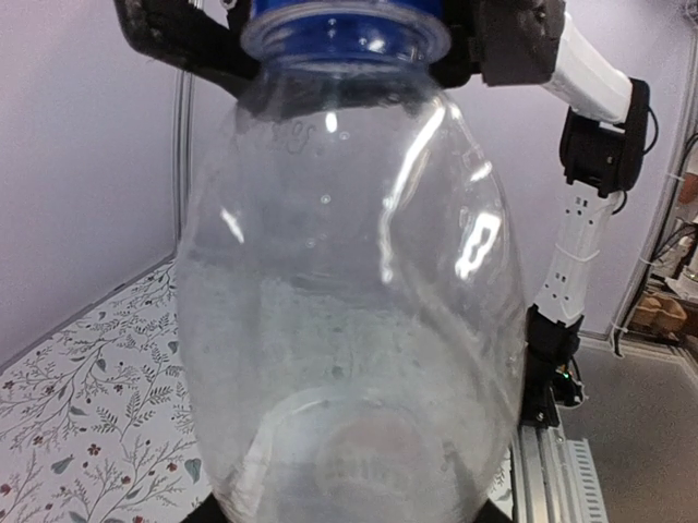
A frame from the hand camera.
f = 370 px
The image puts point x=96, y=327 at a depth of 51.7 cm.
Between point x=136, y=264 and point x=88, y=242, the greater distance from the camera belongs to point x=136, y=264.
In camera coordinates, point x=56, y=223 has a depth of 48.1 cm.
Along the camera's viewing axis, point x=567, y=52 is 21.7 cm out.
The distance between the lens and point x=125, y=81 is 55.1 cm.
